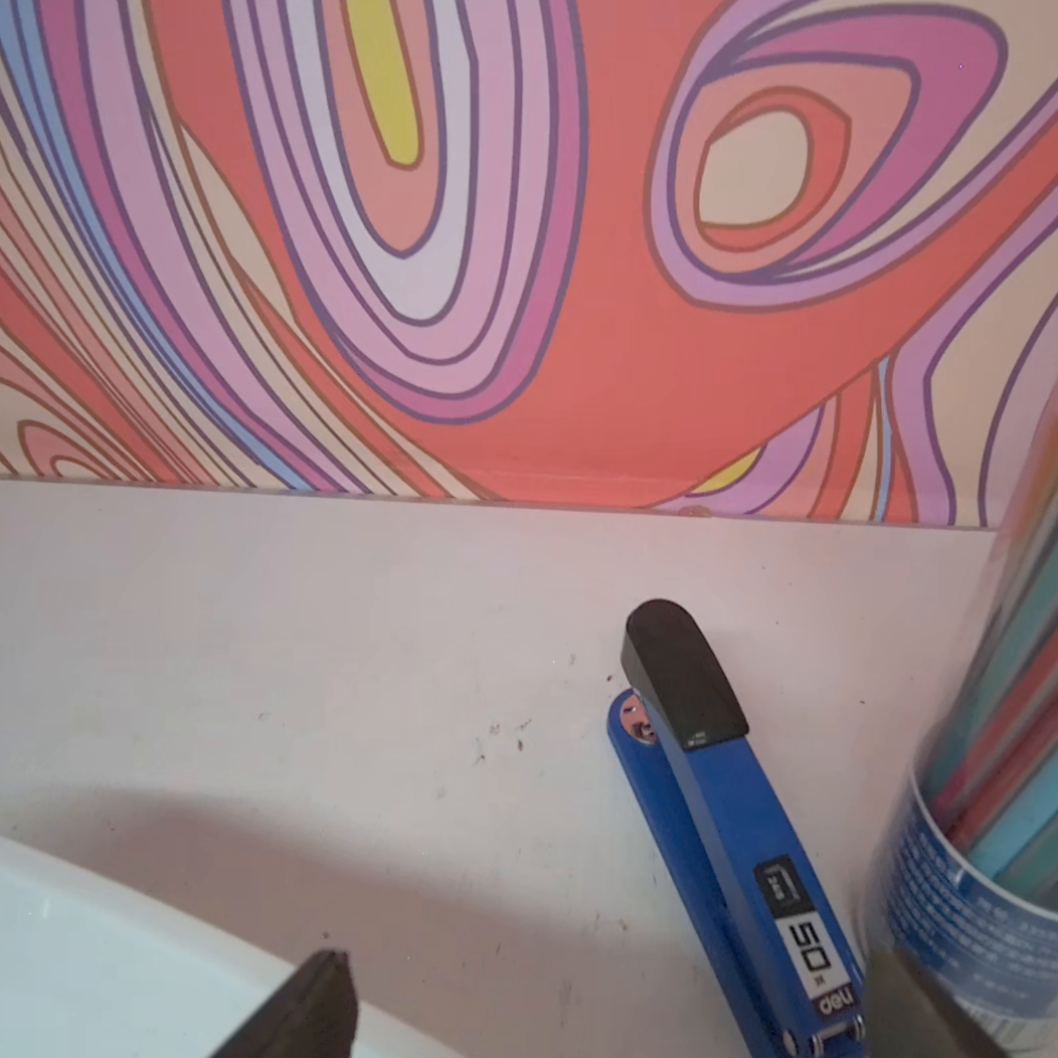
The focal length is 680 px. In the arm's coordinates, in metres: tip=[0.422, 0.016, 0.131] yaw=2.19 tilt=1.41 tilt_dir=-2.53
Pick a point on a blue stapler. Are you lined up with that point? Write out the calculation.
Blue stapler: at (678, 729)
Going straight down, the gripper lands: below the image
Error right in the image ≈ 0.023 m
Error up in the image ≈ 0.119 m
Image right, in the arm's axes = (cos(yaw), sin(yaw)) = (cos(2.19), sin(2.19)) = (-0.580, 0.814)
Image up, in the arm's axes = (-sin(yaw), cos(yaw)) = (-0.814, -0.580)
Move = error right × image right + error up × image up = 0.023 × (-0.580, 0.814) + 0.119 × (-0.814, -0.580) = (-0.110, -0.050) m
New position = tip + move = (0.422, 0.016) + (-0.110, -0.050) = (0.312, -0.034) m
Length of the move = √((-0.110)² + (-0.050)²) = 0.121 m
Lined up (within 0.02 m)? 0.121 ≥ 0.02, so no
